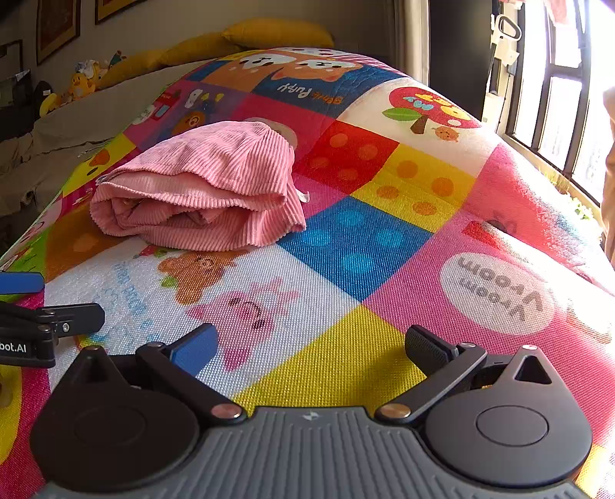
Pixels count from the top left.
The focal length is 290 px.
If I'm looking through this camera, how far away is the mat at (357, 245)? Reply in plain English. The mat at (357, 245) is at a depth of 22.4 centimetres.
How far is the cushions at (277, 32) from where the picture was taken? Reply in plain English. The depth of the cushions at (277, 32) is 77.9 centimetres.
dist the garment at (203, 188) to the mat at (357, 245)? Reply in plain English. The garment at (203, 188) and the mat at (357, 245) sit about 13.5 centimetres from each other.
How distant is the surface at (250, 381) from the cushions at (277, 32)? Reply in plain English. From the cushions at (277, 32) to the surface at (250, 381) it is 108.7 centimetres.
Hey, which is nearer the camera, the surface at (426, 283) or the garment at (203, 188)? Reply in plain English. Checking the surface at (426, 283) against the garment at (203, 188), the one with less depth is the surface at (426, 283).
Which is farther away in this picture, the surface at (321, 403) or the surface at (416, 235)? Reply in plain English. When the surface at (321, 403) and the surface at (416, 235) are compared by camera distance, the farther is the surface at (416, 235).
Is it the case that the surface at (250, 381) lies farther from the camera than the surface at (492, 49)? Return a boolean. false
